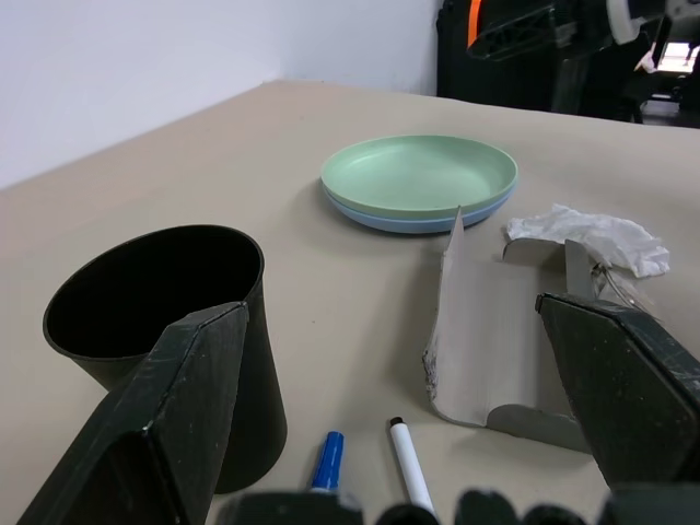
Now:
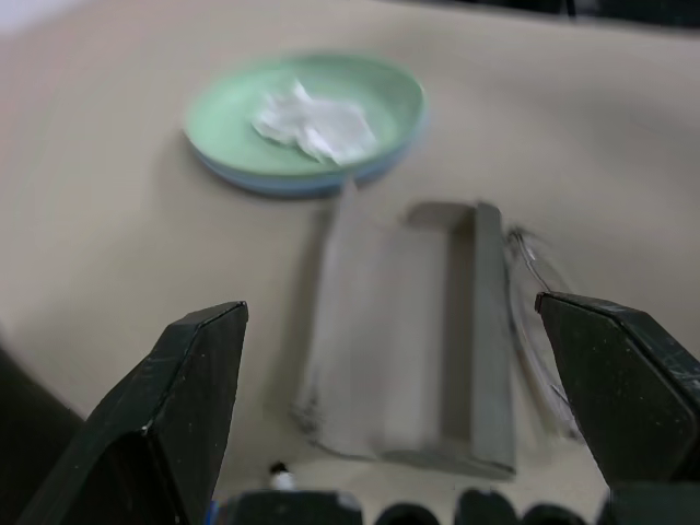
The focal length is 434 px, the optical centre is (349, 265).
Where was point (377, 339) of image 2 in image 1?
[481, 336]
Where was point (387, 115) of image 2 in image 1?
[484, 181]
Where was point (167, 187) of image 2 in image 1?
[301, 220]
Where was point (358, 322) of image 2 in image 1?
[463, 324]
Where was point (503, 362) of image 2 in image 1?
hidden
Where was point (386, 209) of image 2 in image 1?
[484, 247]
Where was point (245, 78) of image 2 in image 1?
[365, 149]
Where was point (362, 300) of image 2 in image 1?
[466, 309]
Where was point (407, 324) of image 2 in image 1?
[508, 325]
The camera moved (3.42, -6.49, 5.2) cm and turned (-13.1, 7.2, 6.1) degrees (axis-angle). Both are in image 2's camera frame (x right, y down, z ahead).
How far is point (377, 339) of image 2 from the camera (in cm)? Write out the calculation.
In image 1: (481, 336)
Lens distortion: small
Without the rotation = (481, 336) rotated by (13.1, -7.2, -6.1) degrees = (424, 225)
Disparity in y = 225 − 339 = -114 px
Pixels from centre = 225 − 265 = -40 px
Depth = (focal length × move down − pixels from centre × move ahead) ÷ disparity = (434 × (-6.49) − (-40) × 5.2) ÷ (-114) = (-2816.66 − (-208)) ÷ (-114) = -2608.66 ÷ (-114) = 22.9 cm
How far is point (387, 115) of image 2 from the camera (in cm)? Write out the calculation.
In image 1: (484, 181)
Lens distortion: small
Without the rotation = (484, 181) rotated by (13.1, -7.2, -6.1) degrees = (419, 64)
Disparity in y = 64 − 115 = -51 px
Pixels from centre = 64 − 265 = -201 px
Depth = (focal length × move down − pixels from centre × move ahead) ÷ disparity = (434 × (-6.49) − (-201) × 5.2) ÷ (-51) = (-2816.66 − (-1045.2)) ÷ (-51) = -1771.46 ÷ (-51) = 34.7 cm
